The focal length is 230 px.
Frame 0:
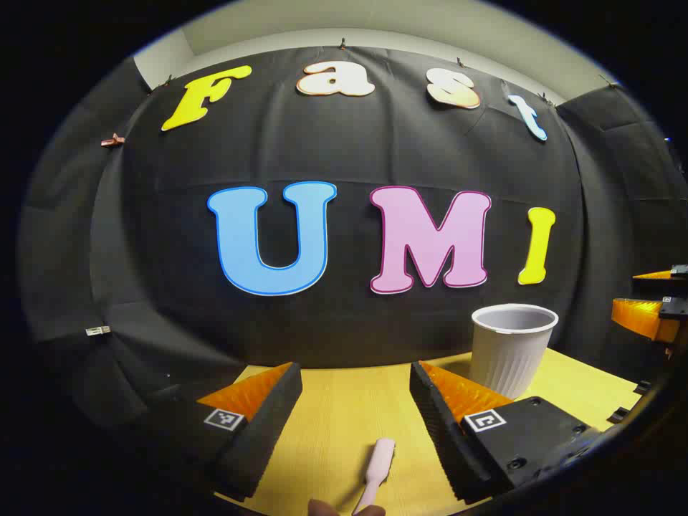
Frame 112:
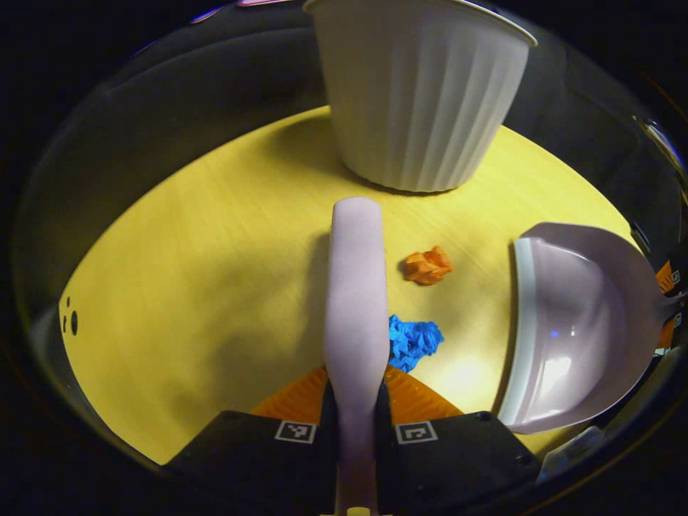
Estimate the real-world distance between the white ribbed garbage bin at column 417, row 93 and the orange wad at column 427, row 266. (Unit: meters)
about 0.142m
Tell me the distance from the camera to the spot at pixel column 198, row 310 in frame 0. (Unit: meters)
about 0.503m
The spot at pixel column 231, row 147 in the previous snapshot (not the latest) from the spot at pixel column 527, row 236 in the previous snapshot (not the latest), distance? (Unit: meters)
about 0.905m
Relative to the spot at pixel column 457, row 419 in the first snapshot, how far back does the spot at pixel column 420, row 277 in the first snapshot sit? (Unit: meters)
about 0.474m
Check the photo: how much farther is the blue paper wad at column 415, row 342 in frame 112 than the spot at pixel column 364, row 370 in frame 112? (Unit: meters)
about 0.038m
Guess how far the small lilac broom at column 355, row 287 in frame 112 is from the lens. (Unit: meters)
about 0.124m
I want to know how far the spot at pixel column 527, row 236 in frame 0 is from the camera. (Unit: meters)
about 0.548m
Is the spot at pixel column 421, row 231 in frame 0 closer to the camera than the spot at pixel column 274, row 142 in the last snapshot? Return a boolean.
false
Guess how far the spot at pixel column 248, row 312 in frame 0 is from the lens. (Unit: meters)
about 0.519m
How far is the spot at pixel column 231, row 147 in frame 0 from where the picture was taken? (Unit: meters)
about 0.485m
